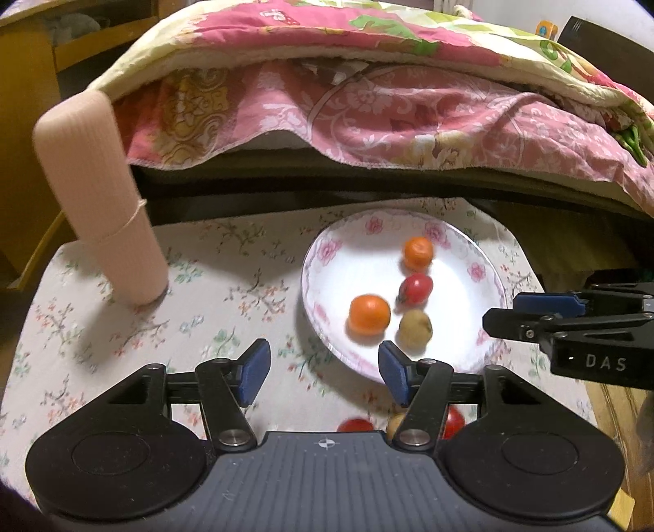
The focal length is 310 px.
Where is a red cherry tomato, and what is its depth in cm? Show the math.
Pixel: (416, 289)
Edge pixels: (407, 304), (423, 273)
Apparent size = sqrt((423 - 407)**2 + (304 - 273)**2) = 35 px
Real size ~ 2.9 cm
Distance = focal length * real size / apparent size = 310 * 2.9 / 35 = 25.7 cm
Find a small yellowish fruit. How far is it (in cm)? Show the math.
Pixel: (415, 326)
Edge pixels: (415, 309), (415, 348)
Apparent size = 348 - 309 = 39 px
Real size ~ 3.0 cm
Distance = focal length * real size / apparent size = 310 * 3.0 / 39 = 23.8 cm
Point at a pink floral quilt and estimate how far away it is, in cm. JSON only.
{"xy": [388, 102], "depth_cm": 23.0}
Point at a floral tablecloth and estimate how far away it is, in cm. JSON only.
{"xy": [204, 287], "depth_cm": 26.4}
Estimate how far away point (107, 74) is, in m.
0.174
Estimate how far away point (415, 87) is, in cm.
23.7
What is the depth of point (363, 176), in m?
0.284
